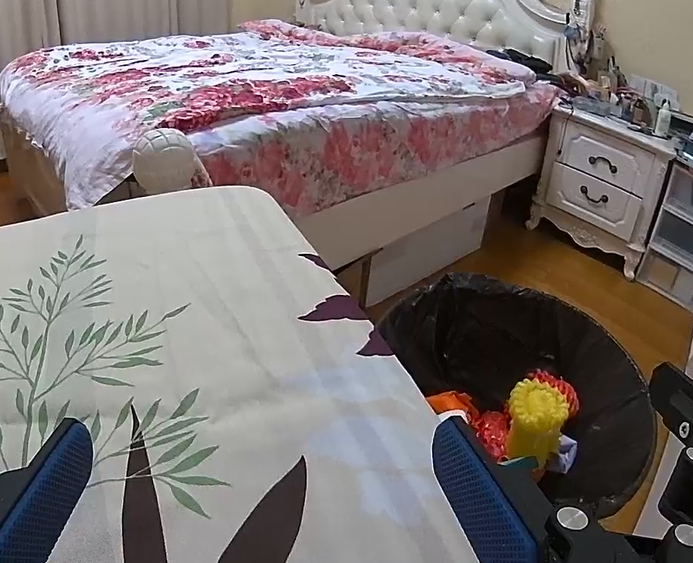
Q1. Camera distance of the spot at pixel column 566, row 431?
A1. I'd say 39.5 cm.

Q2. Tell me the distance between the spot at pixel column 36, row 534 and the spot at pixel column 634, row 131.
A2. They're about 197.5 cm apart.

Q3. Checking: how far is the spot at pixel column 590, row 537 from the spot at pixel column 566, row 431?
A3. roughly 38.0 cm

Q4. Where along the depth axis is the spot at pixel column 592, row 51, counting from the camera?
A4. The camera is 171.6 cm from the spot at pixel column 592, row 51.

